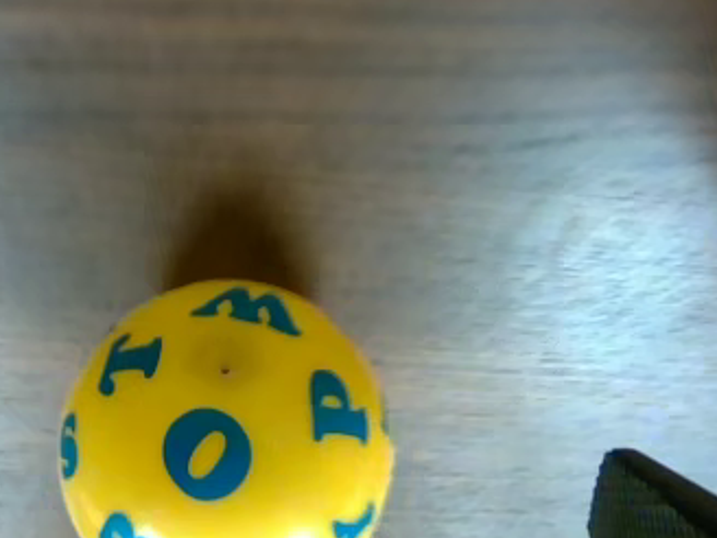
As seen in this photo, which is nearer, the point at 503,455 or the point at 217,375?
the point at 217,375

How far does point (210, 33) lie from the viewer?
122mm

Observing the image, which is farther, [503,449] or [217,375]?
[503,449]

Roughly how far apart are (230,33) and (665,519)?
0.098 metres

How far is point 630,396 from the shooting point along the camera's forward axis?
0.194m

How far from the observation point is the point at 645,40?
0.131m

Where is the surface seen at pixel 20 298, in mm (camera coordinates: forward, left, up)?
(157, 78, -7)

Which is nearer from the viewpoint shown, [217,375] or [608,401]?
[217,375]

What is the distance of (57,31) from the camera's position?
11.9 cm

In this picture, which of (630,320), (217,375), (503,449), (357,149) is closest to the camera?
(217,375)

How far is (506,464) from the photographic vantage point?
0.688ft

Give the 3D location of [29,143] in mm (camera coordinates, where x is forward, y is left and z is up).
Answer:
(132, 64, 25)

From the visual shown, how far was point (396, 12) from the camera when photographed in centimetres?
12.3

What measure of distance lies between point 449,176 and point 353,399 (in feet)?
0.163

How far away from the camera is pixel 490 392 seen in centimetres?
19.0

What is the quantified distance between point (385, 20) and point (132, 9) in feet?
0.145

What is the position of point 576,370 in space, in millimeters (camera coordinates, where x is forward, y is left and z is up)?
(186, -54, -25)

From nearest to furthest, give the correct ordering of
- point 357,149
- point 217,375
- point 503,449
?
1. point 217,375
2. point 357,149
3. point 503,449

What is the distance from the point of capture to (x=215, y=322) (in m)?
0.124

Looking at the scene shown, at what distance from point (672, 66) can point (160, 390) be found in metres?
0.108

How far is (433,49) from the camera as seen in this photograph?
0.420 feet

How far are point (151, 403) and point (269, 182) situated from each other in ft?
0.168

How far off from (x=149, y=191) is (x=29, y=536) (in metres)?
0.142
